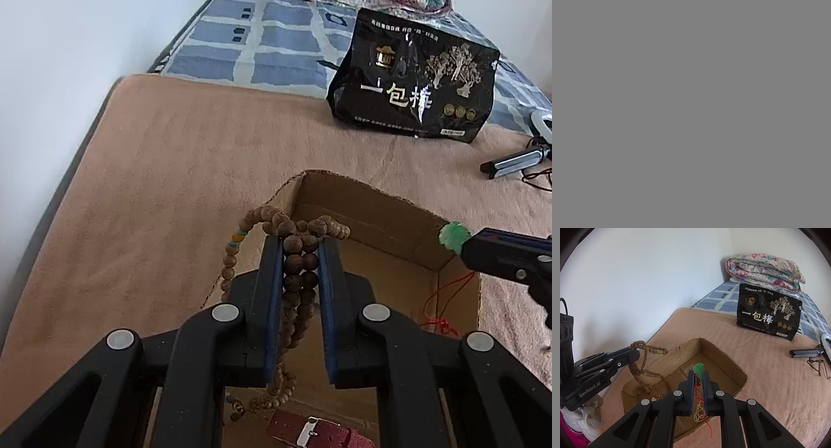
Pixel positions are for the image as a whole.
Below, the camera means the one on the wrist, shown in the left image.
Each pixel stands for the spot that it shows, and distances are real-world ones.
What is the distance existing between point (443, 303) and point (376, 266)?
7.1 cm

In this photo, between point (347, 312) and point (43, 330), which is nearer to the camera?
point (347, 312)

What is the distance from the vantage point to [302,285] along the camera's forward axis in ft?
0.390

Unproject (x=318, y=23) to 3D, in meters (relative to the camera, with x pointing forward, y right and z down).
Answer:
(0.712, 0.099, -0.479)

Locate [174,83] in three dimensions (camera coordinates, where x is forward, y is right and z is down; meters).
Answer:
(0.417, -0.141, -0.185)

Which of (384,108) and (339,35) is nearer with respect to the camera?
(384,108)

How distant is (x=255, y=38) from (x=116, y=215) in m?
0.502

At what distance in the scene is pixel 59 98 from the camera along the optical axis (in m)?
0.278

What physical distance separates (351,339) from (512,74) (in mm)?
1103

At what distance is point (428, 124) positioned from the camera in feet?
1.372

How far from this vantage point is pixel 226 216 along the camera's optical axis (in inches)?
12.42

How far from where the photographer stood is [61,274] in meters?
0.248

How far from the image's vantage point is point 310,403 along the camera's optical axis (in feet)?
0.718

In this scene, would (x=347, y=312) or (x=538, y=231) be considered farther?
(x=538, y=231)

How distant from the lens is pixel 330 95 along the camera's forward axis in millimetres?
434

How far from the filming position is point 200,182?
0.336 meters

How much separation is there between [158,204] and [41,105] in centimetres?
15.1
